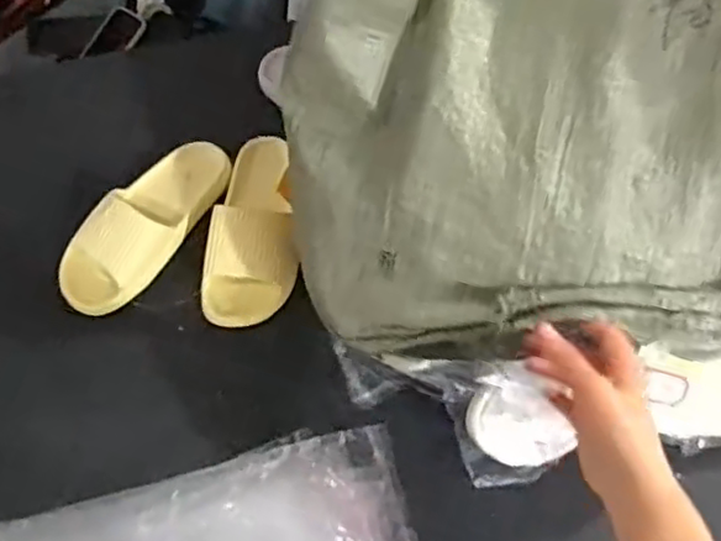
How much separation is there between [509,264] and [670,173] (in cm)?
13.8

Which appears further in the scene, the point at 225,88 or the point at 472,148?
the point at 225,88

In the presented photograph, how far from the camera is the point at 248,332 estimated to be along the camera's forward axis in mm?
809

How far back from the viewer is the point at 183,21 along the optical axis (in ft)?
4.665

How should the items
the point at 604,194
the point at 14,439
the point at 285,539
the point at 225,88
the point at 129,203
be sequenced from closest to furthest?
the point at 604,194 < the point at 285,539 < the point at 14,439 < the point at 129,203 < the point at 225,88

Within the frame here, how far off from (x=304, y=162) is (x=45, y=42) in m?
1.049

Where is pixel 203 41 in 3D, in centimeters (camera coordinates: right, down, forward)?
(-30.5, -44.4, 141.6)

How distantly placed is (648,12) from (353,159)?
0.834 ft

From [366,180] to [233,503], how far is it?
0.321 m

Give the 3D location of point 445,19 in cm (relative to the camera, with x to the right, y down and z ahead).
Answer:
(6.7, -20.1, 59.6)

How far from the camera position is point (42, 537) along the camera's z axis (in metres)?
0.646

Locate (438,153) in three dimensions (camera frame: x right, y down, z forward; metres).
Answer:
(0.062, -0.092, 0.589)

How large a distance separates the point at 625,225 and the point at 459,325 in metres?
0.146

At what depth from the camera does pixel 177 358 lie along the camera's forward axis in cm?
80.6

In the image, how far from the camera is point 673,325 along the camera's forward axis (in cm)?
56.7

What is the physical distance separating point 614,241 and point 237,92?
3.327 ft

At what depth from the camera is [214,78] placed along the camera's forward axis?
4.611ft

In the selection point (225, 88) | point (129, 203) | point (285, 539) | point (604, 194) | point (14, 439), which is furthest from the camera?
point (225, 88)

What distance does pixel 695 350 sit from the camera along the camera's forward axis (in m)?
0.576

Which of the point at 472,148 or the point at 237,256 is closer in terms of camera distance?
the point at 472,148

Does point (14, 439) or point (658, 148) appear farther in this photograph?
point (14, 439)

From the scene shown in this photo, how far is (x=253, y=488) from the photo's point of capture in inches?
27.01

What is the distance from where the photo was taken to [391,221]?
0.613 m
